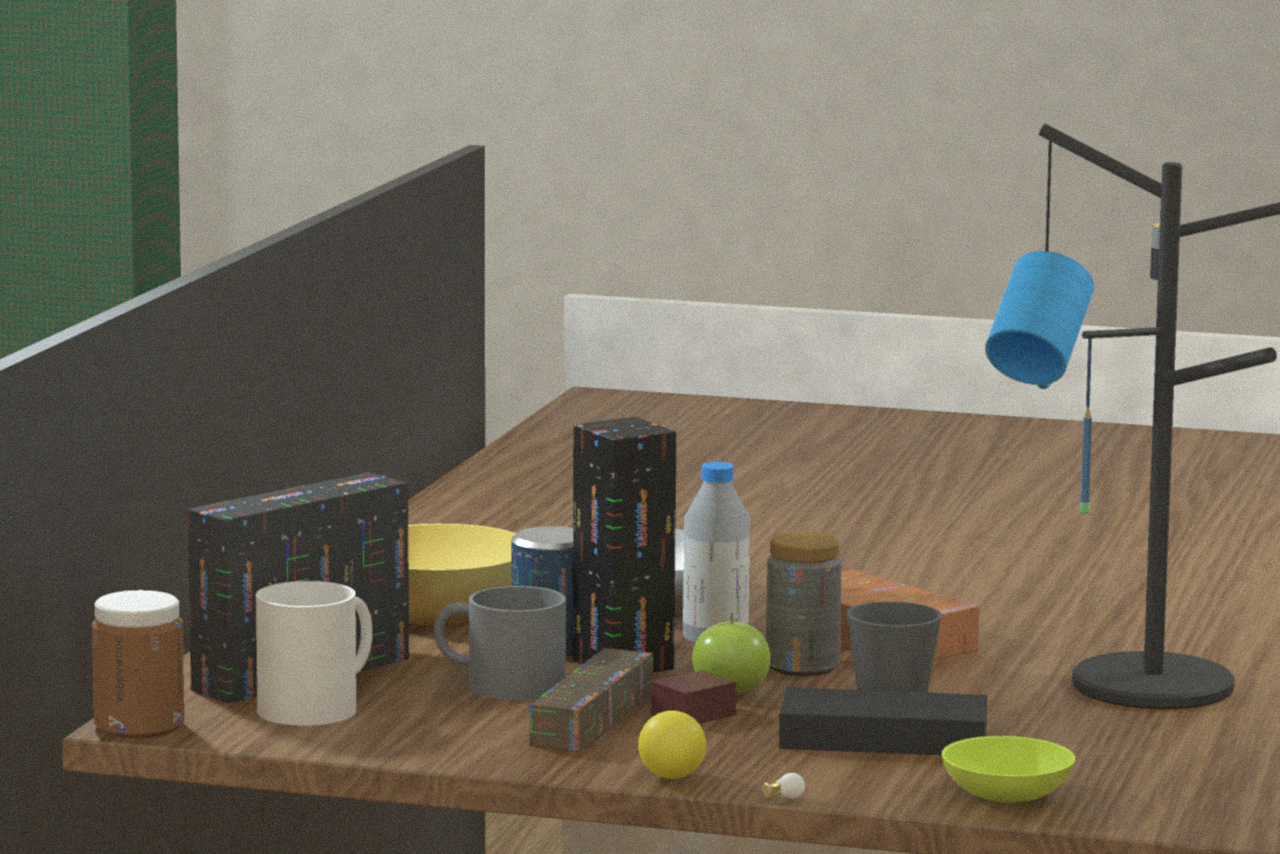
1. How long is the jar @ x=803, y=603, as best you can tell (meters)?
0.13m
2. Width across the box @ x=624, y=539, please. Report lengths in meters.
0.10m
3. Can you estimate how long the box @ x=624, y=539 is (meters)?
0.21m
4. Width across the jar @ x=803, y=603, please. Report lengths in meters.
0.07m
